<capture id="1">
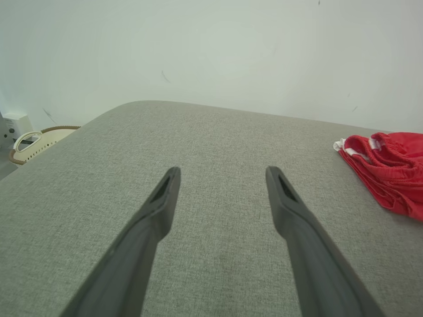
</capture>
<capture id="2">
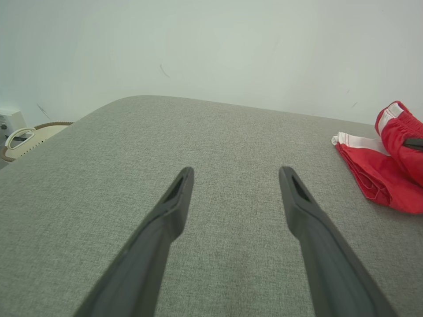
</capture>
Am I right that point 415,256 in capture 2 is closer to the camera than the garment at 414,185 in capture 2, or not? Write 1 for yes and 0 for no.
1
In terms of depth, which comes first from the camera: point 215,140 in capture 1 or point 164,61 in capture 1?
point 215,140 in capture 1
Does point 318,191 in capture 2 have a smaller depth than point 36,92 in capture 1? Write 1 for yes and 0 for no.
1
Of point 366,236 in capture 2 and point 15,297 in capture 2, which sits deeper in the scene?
point 366,236 in capture 2
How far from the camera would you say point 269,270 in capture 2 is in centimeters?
17.0
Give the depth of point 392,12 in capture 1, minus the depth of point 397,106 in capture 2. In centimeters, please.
20.4
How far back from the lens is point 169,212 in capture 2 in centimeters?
8.1
